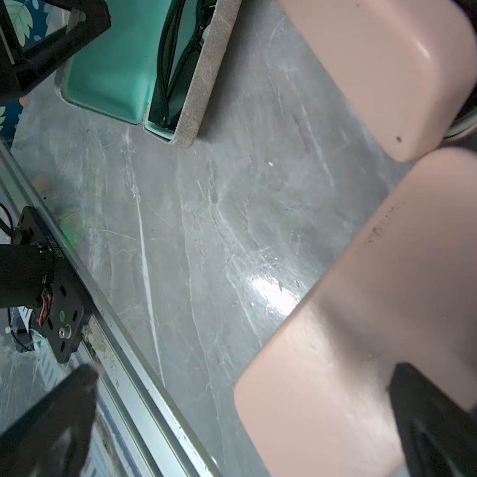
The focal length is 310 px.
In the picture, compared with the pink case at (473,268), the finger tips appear lower.
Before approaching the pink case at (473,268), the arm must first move 8.7 centimetres right and 2.0 centimetres up.
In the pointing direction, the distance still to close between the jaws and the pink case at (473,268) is 2.8 centimetres.
